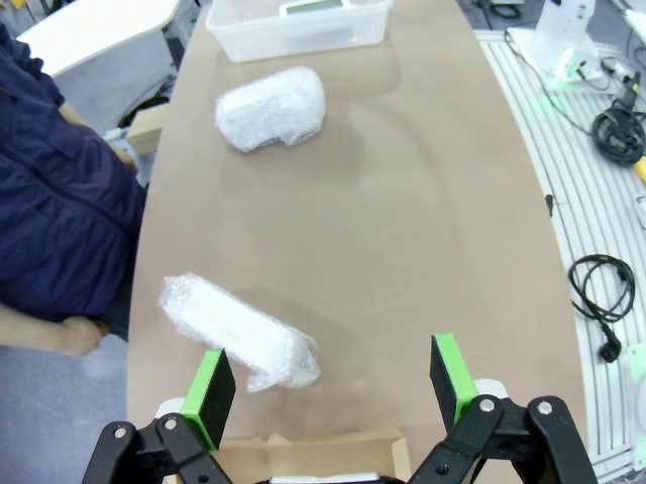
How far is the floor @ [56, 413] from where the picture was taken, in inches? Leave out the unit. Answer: 54.3
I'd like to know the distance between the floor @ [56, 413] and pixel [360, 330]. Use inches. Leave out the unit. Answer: 74.2
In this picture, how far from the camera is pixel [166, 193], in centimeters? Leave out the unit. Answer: 53.0
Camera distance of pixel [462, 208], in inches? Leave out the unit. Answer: 18.4
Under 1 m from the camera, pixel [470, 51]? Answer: yes
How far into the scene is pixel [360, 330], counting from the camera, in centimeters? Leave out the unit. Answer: 42.4
